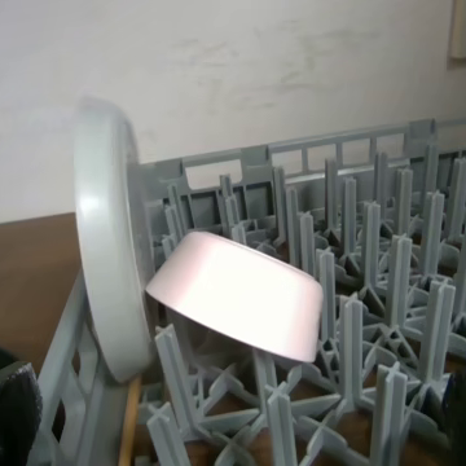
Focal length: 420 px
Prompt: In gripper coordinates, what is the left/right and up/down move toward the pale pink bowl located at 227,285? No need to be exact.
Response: Left 1cm / down 5cm

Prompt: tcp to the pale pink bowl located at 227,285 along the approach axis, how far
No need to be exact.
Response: 13cm

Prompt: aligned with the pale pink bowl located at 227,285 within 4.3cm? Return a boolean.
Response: False

